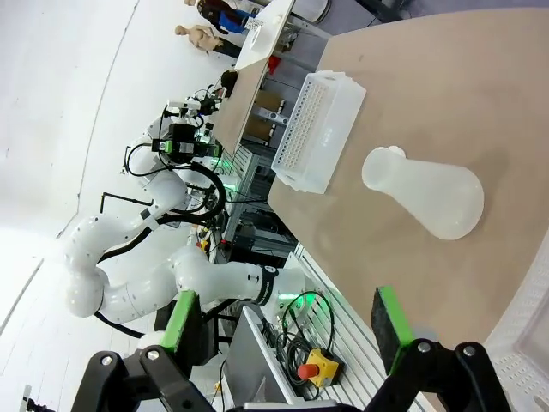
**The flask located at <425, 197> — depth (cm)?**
32.4 cm

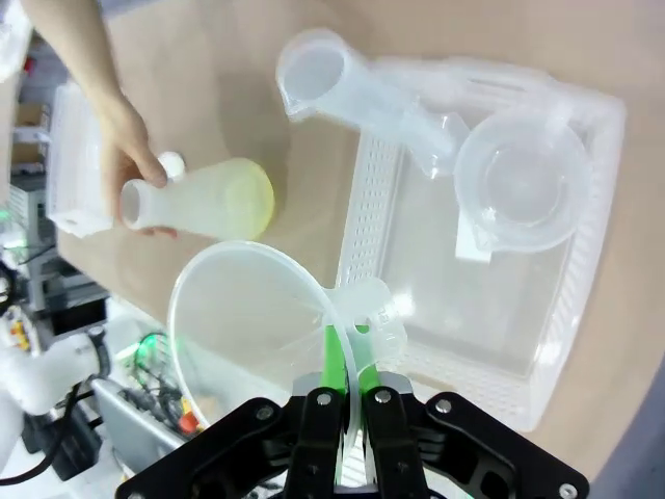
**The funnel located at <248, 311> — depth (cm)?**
18.0 cm

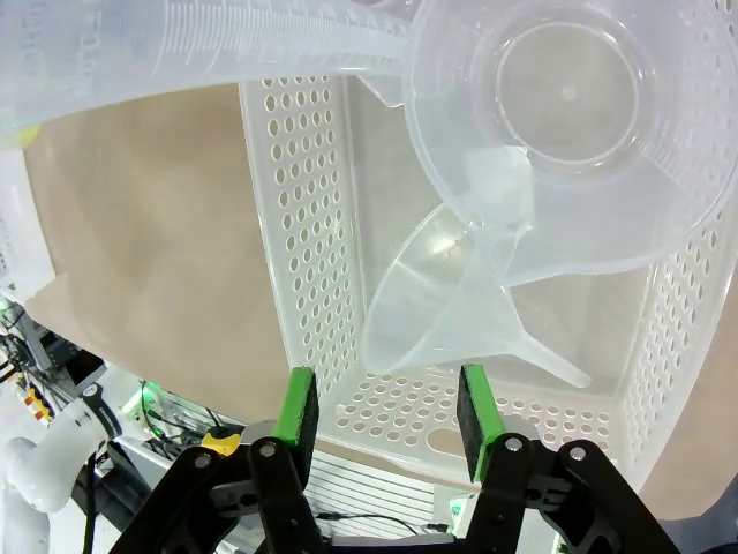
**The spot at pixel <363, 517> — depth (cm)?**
69.5 cm

